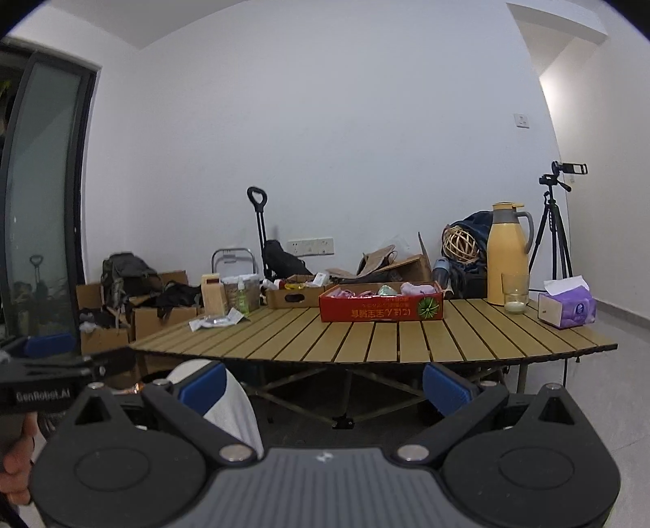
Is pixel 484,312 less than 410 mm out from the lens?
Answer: Nope
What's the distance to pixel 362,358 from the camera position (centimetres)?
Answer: 53.4 cm
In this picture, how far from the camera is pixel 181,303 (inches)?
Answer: 49.5 in
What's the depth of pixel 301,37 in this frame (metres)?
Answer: 1.381 m
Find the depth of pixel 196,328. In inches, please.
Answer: 32.5 in
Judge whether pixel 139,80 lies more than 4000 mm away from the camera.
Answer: Nope
